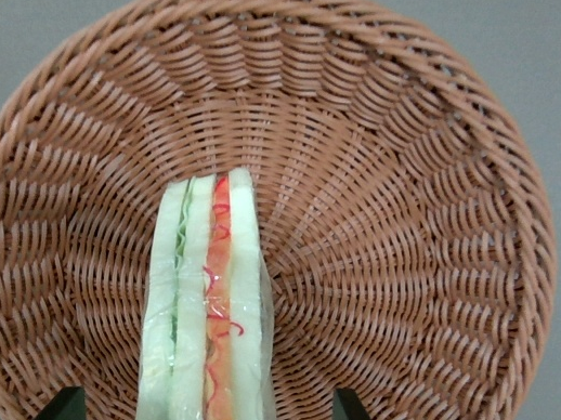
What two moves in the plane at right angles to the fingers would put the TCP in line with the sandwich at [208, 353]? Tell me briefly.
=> Go 0.2 cm left and 1.5 cm up.
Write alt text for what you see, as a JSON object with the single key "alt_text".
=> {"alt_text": "A plastic-wrapped sandwich with green and red-orange fillings lying in a round brown woven basket, seen from above."}
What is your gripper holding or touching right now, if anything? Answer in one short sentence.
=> My gripper isn't visibly holding anything; its fingers are apart at the bottom edge of the view.
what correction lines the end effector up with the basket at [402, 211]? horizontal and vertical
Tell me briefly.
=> It needs 10.1 cm right and 6.7 cm up.
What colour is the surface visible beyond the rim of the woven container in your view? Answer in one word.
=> Grey
